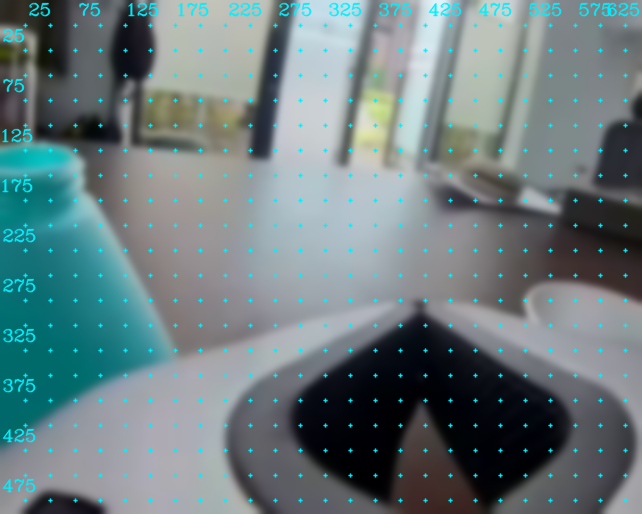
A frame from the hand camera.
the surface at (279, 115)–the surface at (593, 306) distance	272 cm
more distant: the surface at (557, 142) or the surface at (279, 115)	The surface at (557, 142)
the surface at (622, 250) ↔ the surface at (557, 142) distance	357 cm
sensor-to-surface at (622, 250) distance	41 cm
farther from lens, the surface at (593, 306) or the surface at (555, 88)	The surface at (555, 88)
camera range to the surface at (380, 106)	298 cm
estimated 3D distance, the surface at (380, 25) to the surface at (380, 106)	78 cm
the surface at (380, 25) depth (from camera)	248 cm
